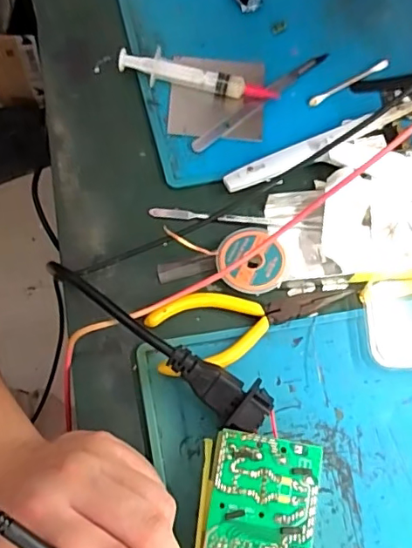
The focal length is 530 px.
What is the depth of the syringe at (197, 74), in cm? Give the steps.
Edges: (118, 59), (277, 98)
Actual size ≈ 11.7 cm
Apparent size = √((277 - 118)² + (98 - 59)²) = 164 px
Depth = focal length × actual size / apparent size = 530 × 11.7 / 164 = 37.8 cm
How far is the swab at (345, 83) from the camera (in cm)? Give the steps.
Edges: (308, 105), (388, 62)
Actual size ≈ 6.7 cm
Apparent size = √((388 - 308)² + (105 - 62)²) = 91 px
Depth = focal length × actual size / apparent size = 530 × 6.7 / 91 = 39.0 cm
